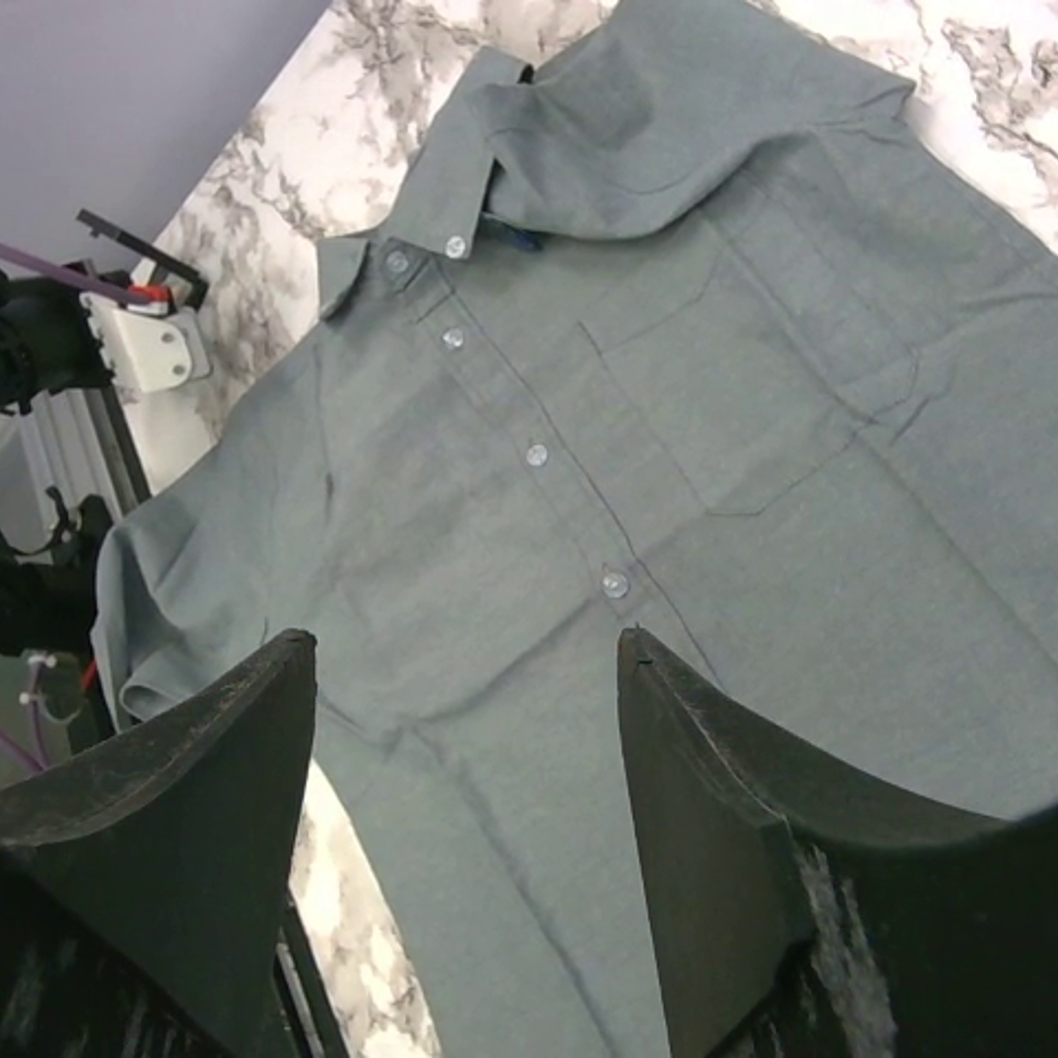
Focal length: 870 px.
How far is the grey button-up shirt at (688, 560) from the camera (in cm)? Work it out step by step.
Real size ≈ 42.5 cm
Opposite edges: (374, 866), (1025, 233)
Size in the image = √((1025 − 374)² + (866 − 233)²) = 908 px
Distance = focal length × real size ÷ size in the image = 870 × 42.5 ÷ 908 = 40.7 cm
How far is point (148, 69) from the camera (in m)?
0.644
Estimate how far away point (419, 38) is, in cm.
57.2
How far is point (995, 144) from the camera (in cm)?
35.3
